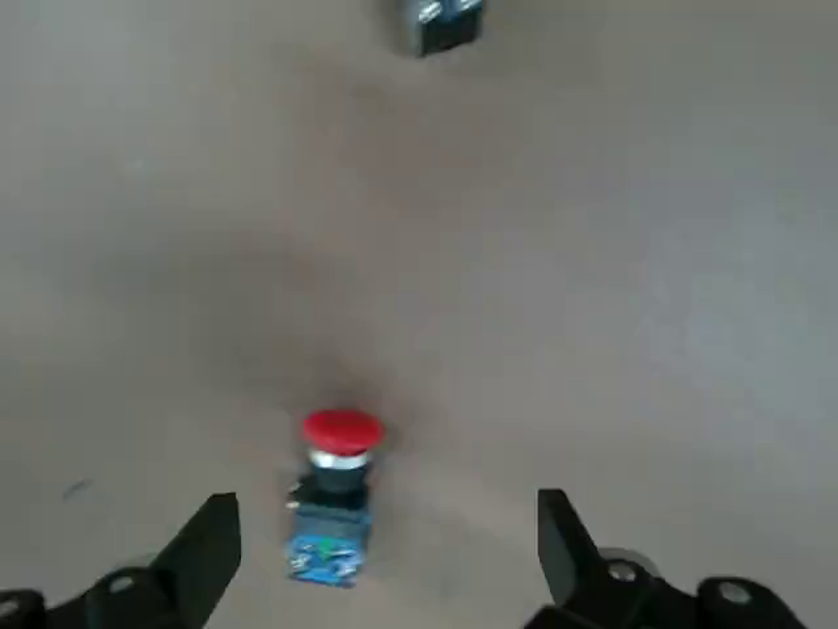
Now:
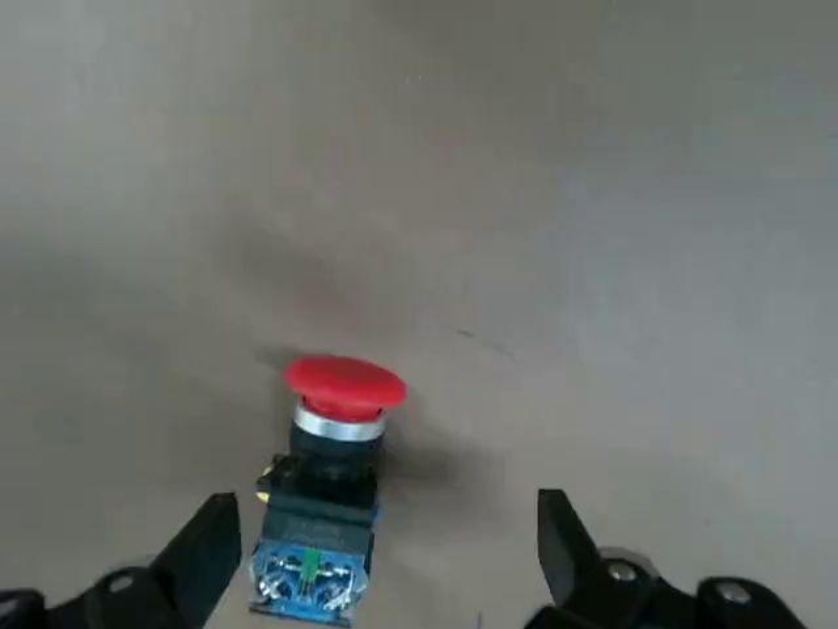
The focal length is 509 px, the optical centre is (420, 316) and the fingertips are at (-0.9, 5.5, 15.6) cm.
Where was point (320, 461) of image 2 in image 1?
[327, 482]
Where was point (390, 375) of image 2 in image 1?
[372, 420]
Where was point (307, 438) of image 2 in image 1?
[317, 467]
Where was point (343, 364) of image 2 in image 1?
[339, 418]
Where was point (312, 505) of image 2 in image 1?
[323, 510]
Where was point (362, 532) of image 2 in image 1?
[358, 526]
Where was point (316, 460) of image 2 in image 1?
[324, 481]
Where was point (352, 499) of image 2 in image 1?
[350, 505]
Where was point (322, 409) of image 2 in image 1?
[325, 449]
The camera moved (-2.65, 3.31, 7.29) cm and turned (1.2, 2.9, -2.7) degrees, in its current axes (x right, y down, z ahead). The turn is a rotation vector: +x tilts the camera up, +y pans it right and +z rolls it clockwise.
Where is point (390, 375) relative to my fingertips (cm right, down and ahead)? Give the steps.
Match in image 1: (372, 420)
Lens distortion: small
With the camera's turn undone = (372, 420) rotated by (-1.2, -2.9, 2.7) degrees = (340, 429)
Parallax in y = 429 − 375 = 54 px
Pixels from centre = 429 − 316 = 113 px
Depth = (focal length × move down − pixels from centre × move ahead) ÷ parallax = (509 × 3.31 − 113 × 7.29) ÷ 54 = (1684.79 − 823.77) ÷ 54 = 861.02 ÷ 54 = 15.9 cm
Right of the camera = (x − centre x) × depth ÷ focal length = (390 − 420) × 15.9 ÷ 509 = -0.9 cm
Down from the camera = (y − centre y) × depth ÷ focal length = (375 − 316) × 15.9 ÷ 509 = 1.8 cm
From the fingertips = (right, down, depth) − fingertips = (-0.9, 1.8, 15.9) − (-0.9, 5.5, 15.6) = (0.0, -3.7, 0.3) cm
Between the fingers? no
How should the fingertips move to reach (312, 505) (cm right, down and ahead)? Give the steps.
Match in image 1: (323, 510)
Lens distortion: small
With the camera's turn undone = (323, 510) rotated by (-1.2, -2.9, 2.7) degrees = (286, 519)
Parallax in x = 286 − 312 = -26 px
Pixels from centre = 286 − 420 = -134 px
Depth = (focal length × move right − pixels from centre × move ahead) ÷ parallax = (509 × (-2.65) − (-134) × 7.29) ÷ (-26) = (-1348.85 − (-976.86)) ÷ (-26) = -371.99 ÷ (-26) = 14.3 cm
Right of the camera = (x − centre x) × depth ÷ focal length = (312 − 420) × 14.3 ÷ 509 = -3.0 cm
Down from the camera = (y − centre y) × depth ÷ focal length = (505 − 316) × 14.3 ÷ 509 = 5.3 cm
From the fingertips = (right, down, depth) − fingertips = (-3.0, 5.3, 14.3) − (-0.9, 5.5, 15.6) = (-2.1, -0.2, -1.3) cm
Between the fingers? maybe
